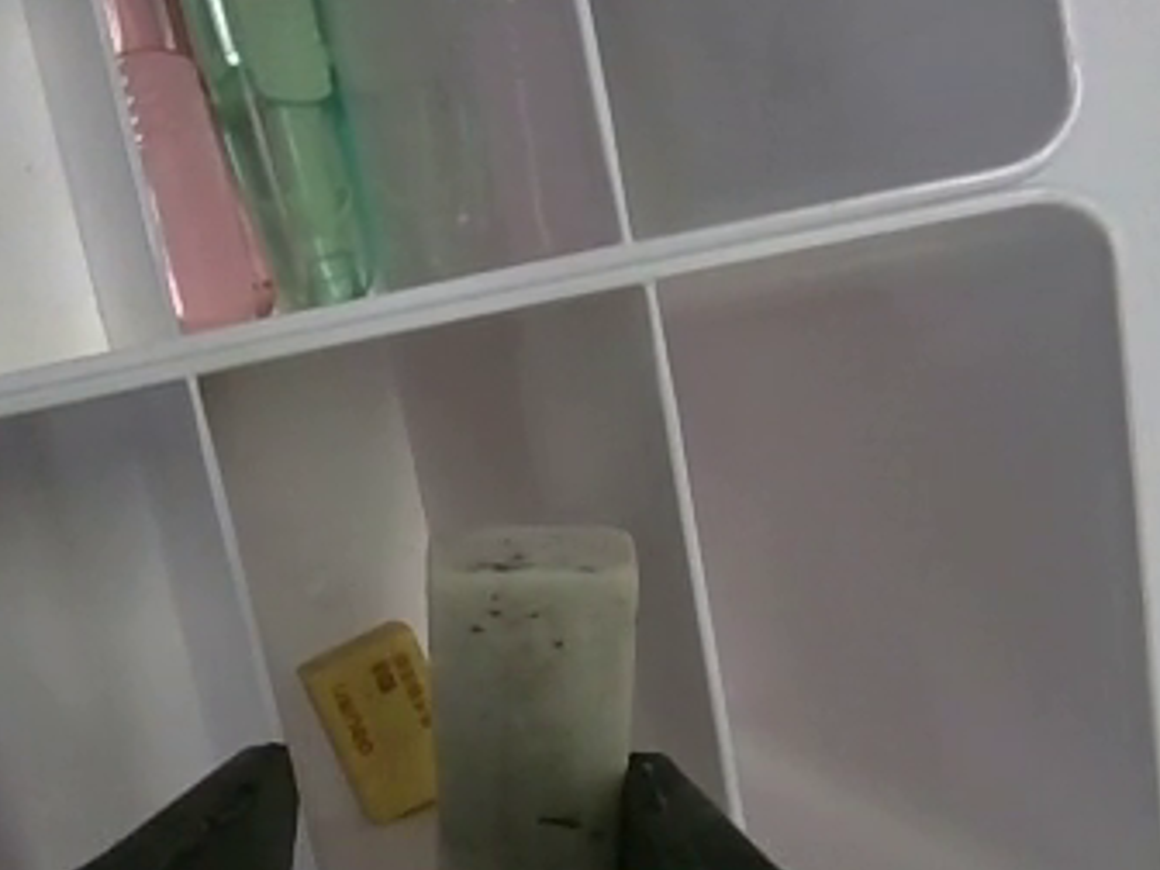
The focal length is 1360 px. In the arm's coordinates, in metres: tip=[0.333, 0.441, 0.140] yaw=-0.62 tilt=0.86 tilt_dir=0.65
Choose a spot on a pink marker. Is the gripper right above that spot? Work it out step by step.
Pink marker: at (215, 264)
Going straight down, the gripper lands at: (450, 781)
Gap right in the picture ≈ -0.013 m
Gap up in the picture ≈ 0.073 m
Picture right, in the arm's axes = (cos(yaw), sin(yaw)) = (cos(-0.62), sin(-0.62)) = (0.814, -0.581)
Picture up, in the arm's axes = (-sin(yaw), cos(yaw)) = (0.581, 0.814)
Move = gap right × picture right + gap up × picture up = -0.013 × (0.814, -0.581) + 0.073 × (0.581, 0.814) = (0.032, 0.067) m
New position = tip + move = (0.333, 0.441) + (0.032, 0.067) = (0.365, 0.508) m
Distance to move = √(0.032² + 0.067²) = 0.074 m
Lined up (within 0.02 m)? 0.074 ≥ 0.02, so no
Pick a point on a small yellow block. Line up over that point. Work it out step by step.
Small yellow block: at (371, 685)
Going straight down, the gripper lands at: (450, 781)
Gap right in the picture ≈ 0.016 m, after correcting for the viewing angle (in raw pixels, the point is left of the landing spot)
Gap up in the picture ≈ -0.001 m
Picture right, in the arm's axes = (cos(yaw), sin(yaw)) = (cos(-0.62), sin(-0.62)) = (0.814, -0.581)
Picture up, in the arm's axes = (-sin(yaw), cos(yaw)) = (0.581, 0.814)
Move = gap right × picture right + gap up × picture up = 0.016 × (0.814, -0.581) + (-0.001) × (0.581, 0.814) = (0.012, -0.010) m
New position = tip + move = (0.333, 0.441) + (0.012, -0.010) = (0.345, 0.431) m
Distance to move = √(0.012² + (-0.010)²) = 0.016 m
Lined up before moving (within 0.02 m)? 0.016 < 0.02, so yes
